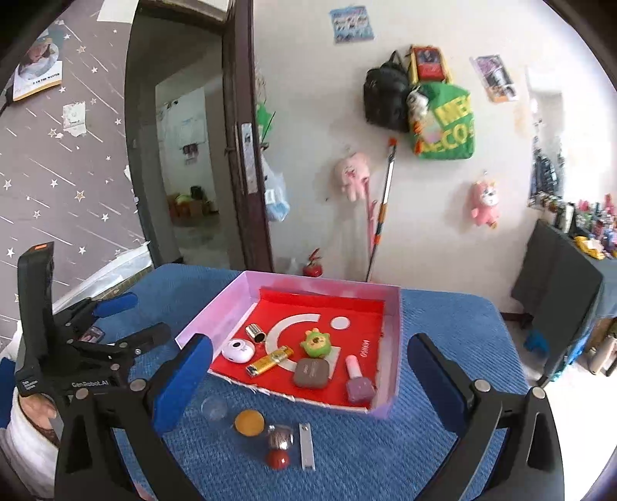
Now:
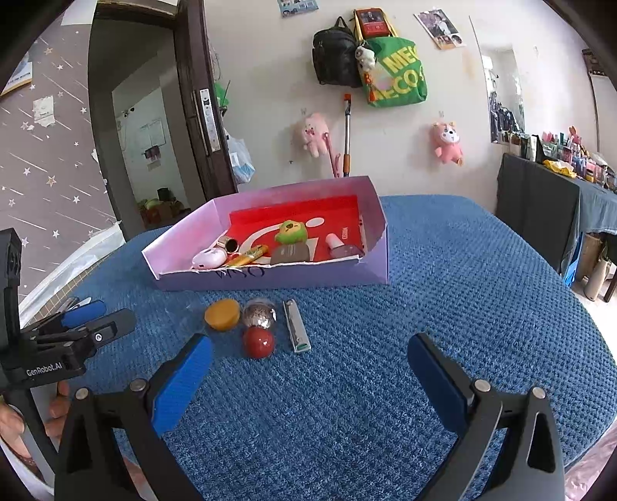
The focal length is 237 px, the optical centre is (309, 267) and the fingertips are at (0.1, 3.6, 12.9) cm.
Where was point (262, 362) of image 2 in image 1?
[278, 470]
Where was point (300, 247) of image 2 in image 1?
[322, 365]
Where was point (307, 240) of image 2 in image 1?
[329, 353]
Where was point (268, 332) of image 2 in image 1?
[286, 453]
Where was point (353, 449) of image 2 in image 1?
out of view
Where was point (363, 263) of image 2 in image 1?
[369, 413]
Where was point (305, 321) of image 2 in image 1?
[314, 444]
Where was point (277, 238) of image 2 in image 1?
[302, 346]
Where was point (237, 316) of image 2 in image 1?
[262, 428]
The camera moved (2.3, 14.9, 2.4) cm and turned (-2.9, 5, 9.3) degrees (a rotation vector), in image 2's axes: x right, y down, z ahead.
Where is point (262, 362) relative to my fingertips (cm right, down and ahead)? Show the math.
Same point in image 1: (278, 470)
Lens distortion: too large to triangulate
Depth ≈ 18.1 cm
Right of the camera ≈ -3.9 cm
Down from the camera ≈ 7.8 cm
From the fingertips = (right, down, depth) − fingertips = (-3.9, 7.8, 18.1) − (0.1, 3.6, 12.9) = (-4.0, 4.2, 5.2) cm
Between the fingers? no
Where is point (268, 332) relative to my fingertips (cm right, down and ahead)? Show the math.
Same point in image 1: (286, 453)
Lens distortion: too large to triangulate
Depth ≈ 18.6 cm
Right of the camera ≈ -3.4 cm
Down from the camera ≈ 5.3 cm
From the fingertips = (right, down, depth) − fingertips = (-3.4, 5.3, 18.6) − (0.1, 3.6, 12.9) = (-3.5, 1.7, 5.7) cm
Between the fingers? no
